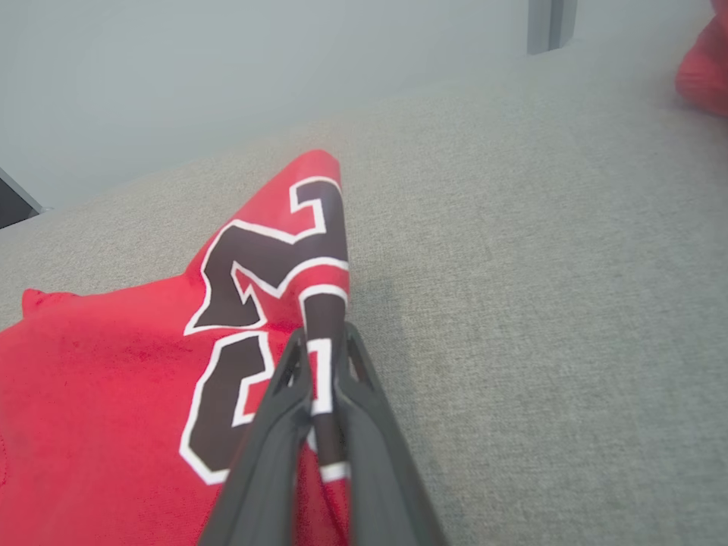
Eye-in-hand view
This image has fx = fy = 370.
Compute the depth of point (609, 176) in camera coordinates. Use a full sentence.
Point (609, 176) is at a depth of 18.4 cm.

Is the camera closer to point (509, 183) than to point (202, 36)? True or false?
True

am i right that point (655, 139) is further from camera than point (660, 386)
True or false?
True

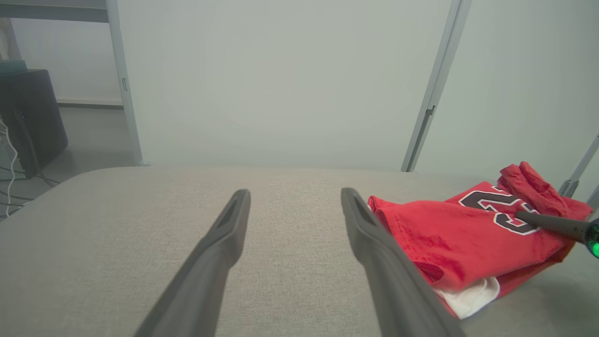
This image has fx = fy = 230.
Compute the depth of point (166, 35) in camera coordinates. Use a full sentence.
Point (166, 35) is at a depth of 60.7 cm.

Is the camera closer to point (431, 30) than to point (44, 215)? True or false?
False

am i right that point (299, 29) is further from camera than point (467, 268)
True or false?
True

